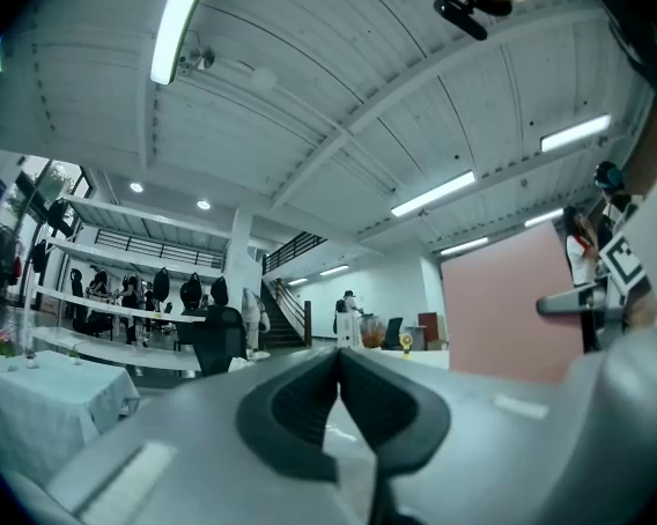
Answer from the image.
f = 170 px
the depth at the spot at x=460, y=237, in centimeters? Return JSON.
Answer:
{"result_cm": 365.7}
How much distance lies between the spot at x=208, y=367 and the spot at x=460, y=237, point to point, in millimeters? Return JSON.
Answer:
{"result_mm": 5069}
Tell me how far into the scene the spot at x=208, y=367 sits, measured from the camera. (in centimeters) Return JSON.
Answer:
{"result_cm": 95.5}
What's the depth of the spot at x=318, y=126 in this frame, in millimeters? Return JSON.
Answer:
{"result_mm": 1530}
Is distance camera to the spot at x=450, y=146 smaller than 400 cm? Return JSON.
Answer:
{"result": true}
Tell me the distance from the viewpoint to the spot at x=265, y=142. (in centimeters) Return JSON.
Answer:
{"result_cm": 167.8}
